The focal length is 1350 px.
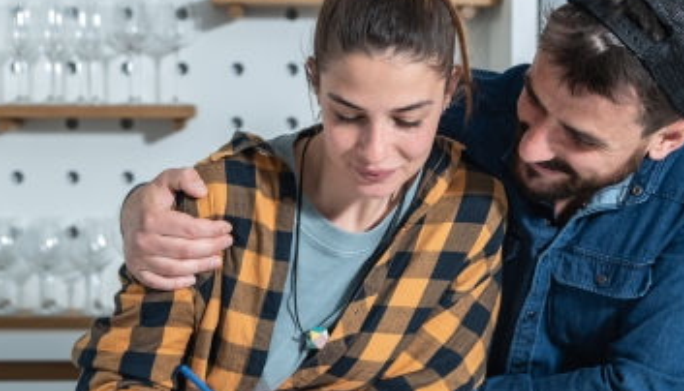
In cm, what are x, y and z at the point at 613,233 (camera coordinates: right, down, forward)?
(33, 5, 166)

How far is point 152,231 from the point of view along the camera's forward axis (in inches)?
56.0

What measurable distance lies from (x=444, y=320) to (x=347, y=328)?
0.38 feet

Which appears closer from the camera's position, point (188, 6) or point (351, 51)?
point (351, 51)

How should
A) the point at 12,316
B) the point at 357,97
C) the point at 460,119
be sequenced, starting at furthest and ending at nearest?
1. the point at 12,316
2. the point at 460,119
3. the point at 357,97

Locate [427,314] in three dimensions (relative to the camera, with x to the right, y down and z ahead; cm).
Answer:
(10, 14, 153)

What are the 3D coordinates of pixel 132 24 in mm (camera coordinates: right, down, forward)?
(-453, -371, 2916)

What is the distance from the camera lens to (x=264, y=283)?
1.49m

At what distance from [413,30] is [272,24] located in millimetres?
1712

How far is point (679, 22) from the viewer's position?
146 centimetres

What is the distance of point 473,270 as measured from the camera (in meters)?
1.57

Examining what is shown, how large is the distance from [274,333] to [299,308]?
41 mm

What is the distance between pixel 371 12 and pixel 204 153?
174 cm

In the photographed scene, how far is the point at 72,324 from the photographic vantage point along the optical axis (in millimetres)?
2813

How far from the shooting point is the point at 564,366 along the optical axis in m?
1.73

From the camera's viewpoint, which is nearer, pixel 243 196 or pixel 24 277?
pixel 243 196

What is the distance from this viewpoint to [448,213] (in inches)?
61.4

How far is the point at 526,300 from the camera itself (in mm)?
1681

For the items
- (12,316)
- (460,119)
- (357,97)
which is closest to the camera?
(357,97)

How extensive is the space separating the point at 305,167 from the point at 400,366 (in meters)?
0.26

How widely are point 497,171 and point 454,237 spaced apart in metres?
0.18

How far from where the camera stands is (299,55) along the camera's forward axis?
314 centimetres
